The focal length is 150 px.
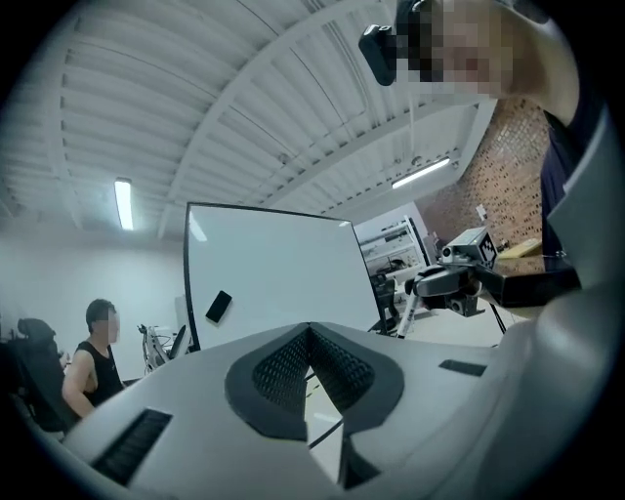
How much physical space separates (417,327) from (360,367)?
3020 mm

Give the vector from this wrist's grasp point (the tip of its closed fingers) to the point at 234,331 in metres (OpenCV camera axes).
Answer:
(-0.293, 0.273, 0.374)

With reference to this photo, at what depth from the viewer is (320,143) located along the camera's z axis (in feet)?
5.71

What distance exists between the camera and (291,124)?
1386 mm

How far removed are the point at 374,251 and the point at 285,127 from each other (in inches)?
122.48

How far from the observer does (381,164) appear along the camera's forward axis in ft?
7.80

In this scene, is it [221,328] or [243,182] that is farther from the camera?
[243,182]

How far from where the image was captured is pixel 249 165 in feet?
5.90

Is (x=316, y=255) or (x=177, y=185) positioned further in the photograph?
(x=177, y=185)

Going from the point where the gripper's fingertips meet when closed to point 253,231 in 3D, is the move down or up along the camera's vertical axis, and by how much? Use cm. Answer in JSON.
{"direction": "up", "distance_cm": 12.5}

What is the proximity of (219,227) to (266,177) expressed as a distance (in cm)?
184.9

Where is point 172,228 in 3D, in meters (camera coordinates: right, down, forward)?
(-2.923, -0.398, 2.458)

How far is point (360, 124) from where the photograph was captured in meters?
1.53

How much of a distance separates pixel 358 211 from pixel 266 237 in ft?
11.41

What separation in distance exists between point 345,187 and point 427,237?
13.295ft

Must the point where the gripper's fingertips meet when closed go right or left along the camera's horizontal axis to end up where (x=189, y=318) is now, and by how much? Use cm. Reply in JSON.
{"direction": "left", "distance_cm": 43.2}

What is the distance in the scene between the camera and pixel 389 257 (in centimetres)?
312.6

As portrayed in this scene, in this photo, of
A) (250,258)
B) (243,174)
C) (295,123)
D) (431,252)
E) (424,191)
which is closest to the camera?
(250,258)

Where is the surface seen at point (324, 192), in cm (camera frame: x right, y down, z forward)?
(31.4, -111.5, 293.2)

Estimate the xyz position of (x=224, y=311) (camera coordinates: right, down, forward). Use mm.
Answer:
(-308, 233, 464)

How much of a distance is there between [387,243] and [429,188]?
1.84m

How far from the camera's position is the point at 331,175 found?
2.44 metres

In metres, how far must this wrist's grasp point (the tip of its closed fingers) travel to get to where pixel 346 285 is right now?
0.91

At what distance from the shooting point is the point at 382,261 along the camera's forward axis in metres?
3.27

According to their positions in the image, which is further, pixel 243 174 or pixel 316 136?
pixel 243 174

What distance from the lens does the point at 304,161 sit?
6.615 feet

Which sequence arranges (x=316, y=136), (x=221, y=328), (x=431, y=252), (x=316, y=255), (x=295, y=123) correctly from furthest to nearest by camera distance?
(x=431, y=252) → (x=316, y=136) → (x=295, y=123) → (x=316, y=255) → (x=221, y=328)
